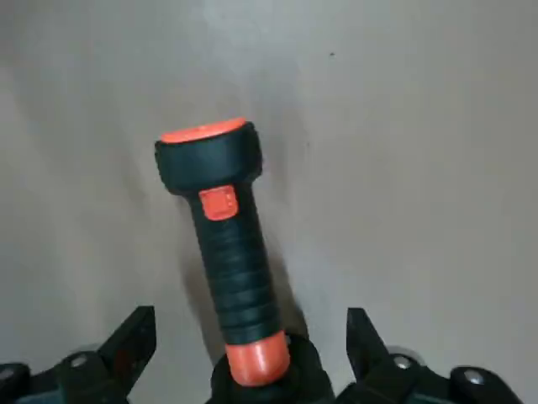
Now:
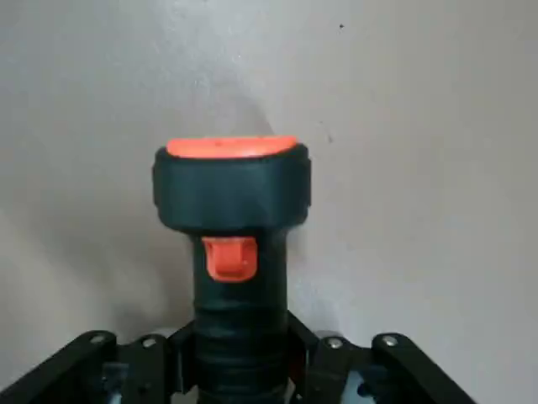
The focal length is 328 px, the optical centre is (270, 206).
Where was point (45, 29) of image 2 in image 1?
[94, 21]
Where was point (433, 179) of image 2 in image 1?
[385, 190]
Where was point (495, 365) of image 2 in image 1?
[413, 348]
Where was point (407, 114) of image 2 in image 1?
[372, 133]
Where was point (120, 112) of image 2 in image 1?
[142, 96]
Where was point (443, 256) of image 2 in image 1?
[384, 253]
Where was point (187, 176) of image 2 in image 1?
[186, 158]
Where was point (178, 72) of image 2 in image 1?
[193, 72]
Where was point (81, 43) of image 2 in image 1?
[120, 37]
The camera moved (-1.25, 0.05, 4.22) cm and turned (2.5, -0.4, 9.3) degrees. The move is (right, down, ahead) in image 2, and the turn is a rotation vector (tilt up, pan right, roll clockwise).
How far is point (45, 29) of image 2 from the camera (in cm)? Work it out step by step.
Same point in image 1: (94, 21)
Lens distortion: small
With the camera's turn undone = (94, 21) rotated by (-2.5, 0.4, -9.3) degrees = (75, 70)
Parallax in y = 70 - 29 = 41 px
Pixels from centre = 70 - 206 = -136 px
Depth = (focal length · move down - pixels from centre · move ahead) / parallax = (328 · 0.05 - (-136) · 4.22) / 41 = (16.4 - (-573.92)) / 41 = 590.32 / 41 = 14.4 cm
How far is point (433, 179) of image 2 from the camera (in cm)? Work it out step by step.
Same point in image 1: (385, 190)
Lens distortion: small
With the camera's turn undone = (385, 190) rotated by (-2.5, 0.4, -9.3) degrees = (384, 186)
Parallax in x = 384 - 433 = -49 px
Pixels from centre = 384 - 270 = 114 px
Depth = (focal length · move right - pixels from centre · move ahead) / parallax = (328 · (-1.25) - 114 · 4.22) / (-49) = (-410 - 481.08) / (-49) = -891.08 / (-49) = 18.2 cm
